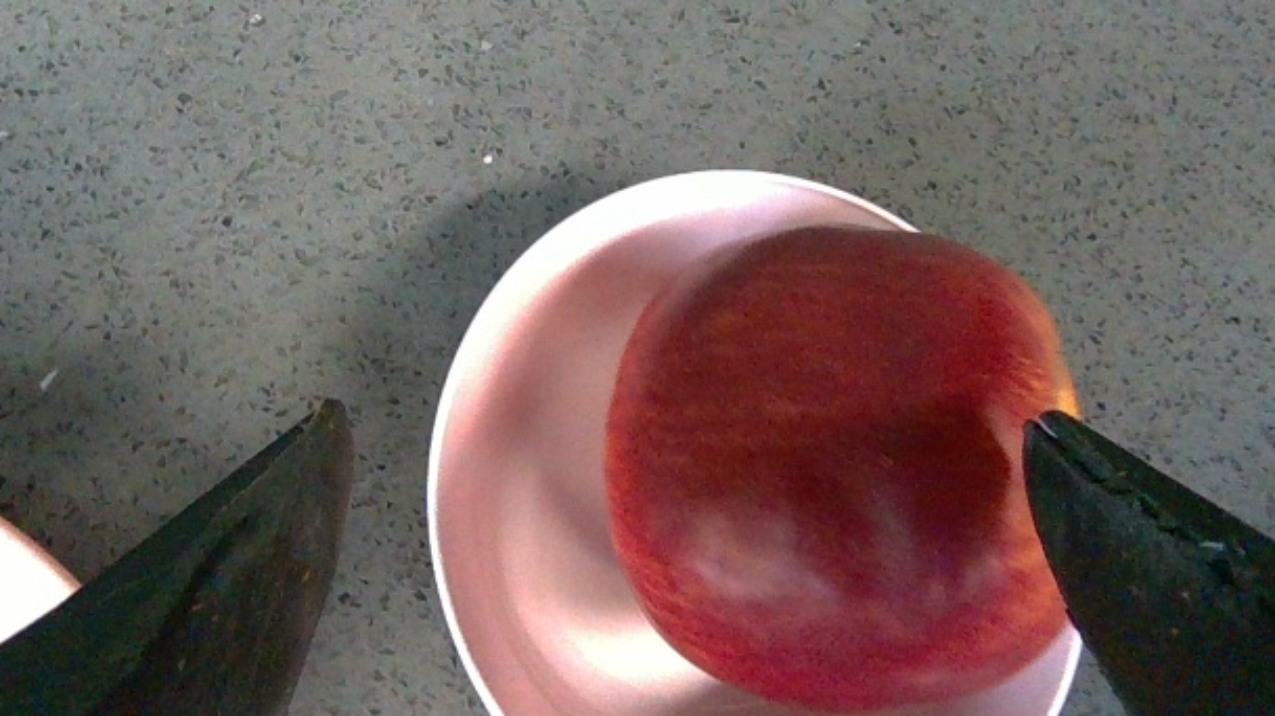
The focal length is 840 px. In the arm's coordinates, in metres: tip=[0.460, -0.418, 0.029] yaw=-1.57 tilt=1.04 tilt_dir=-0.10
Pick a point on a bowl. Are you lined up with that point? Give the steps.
Bowl: at (566, 658)
Spot straight below the gripper: (649, 468)
Offset right in the image ≈ -0.001 m
Offset up in the image ≈ -0.020 m
Image right, in the arm's axes = (cos(yaw), sin(yaw)) = (cos(-1.57), sin(-1.57)) = (0.001, -1.000)
Image up, in the arm's axes = (-sin(yaw), cos(yaw)) = (1.000, 0.001)
Move = offset right × image right + offset up × image up = -0.001 × (0.001, -1.000) + (-0.020) × (1.000, 0.001) = (-0.020, 0.001) m
Target = tip + move = (0.460, -0.418) + (-0.020, 0.001) = (0.440, -0.417) m
Distance to move = √((-0.020)² + 0.001²) = 0.02002 m
Lined up (within 0.02 m)? 0.02002 ≥ 0.02, so no
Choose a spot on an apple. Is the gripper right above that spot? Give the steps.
Apple: at (830, 390)
Spot straight below the gripper: (649, 468)
Offset right in the image ≈ 0.021 m
Offset up in the image ≈ 0.008 m
Image right, in the arm's axes = (cos(yaw), sin(yaw)) = (cos(-1.57), sin(-1.57)) = (0.001, -1.000)
Image up, in the arm's axes = (-sin(yaw), cos(yaw)) = (1.000, 0.001)
Move = offset right × image right + offset up × image up = 0.021 × (0.001, -1.000) + 0.008 × (1.000, 0.001) = (0.008, -0.021) m
Target = tip + move = (0.460, -0.418) + (0.008, -0.021) = (0.468, -0.439) m
Distance to move = √(0.008² + (-0.021)²) = 0.022 m
Lined up (within 0.02 m)? 0.022 ≥ 0.02, so no
